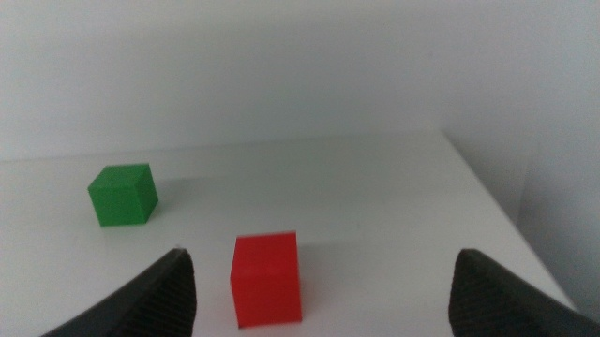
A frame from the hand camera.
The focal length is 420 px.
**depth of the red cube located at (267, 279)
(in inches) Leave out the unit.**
12.0

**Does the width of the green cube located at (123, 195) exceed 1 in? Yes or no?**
Yes.

